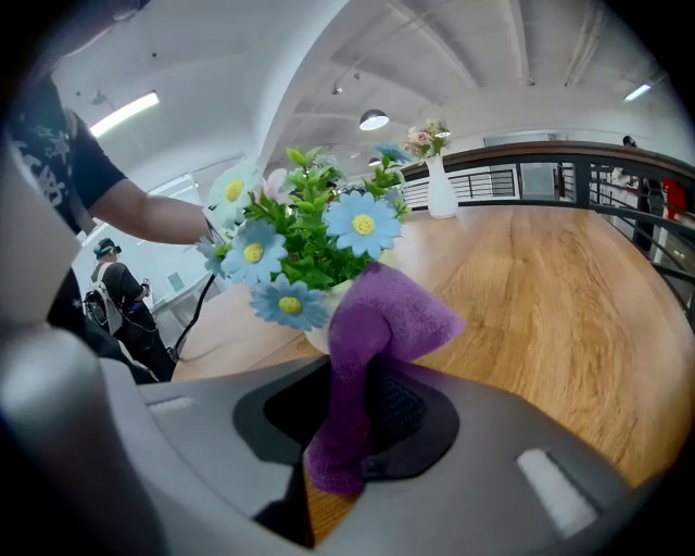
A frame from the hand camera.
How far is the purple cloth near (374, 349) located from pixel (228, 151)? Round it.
344 cm
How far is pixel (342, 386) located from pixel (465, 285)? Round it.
19 cm
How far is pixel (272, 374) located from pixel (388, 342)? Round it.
7 cm
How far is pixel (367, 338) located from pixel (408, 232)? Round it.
43 cm
